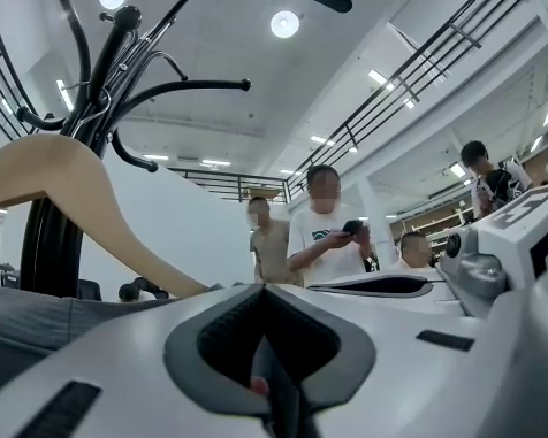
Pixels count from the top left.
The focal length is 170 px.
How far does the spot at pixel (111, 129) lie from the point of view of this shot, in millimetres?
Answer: 133 millimetres
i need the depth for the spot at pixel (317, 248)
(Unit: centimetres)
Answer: 91.4 centimetres
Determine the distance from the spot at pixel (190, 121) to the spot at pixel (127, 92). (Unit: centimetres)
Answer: 577.6 centimetres
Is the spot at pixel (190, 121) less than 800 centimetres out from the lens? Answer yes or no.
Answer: Yes
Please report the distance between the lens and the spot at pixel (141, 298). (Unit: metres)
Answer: 1.249 metres
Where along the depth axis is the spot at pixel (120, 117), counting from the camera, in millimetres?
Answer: 141 millimetres
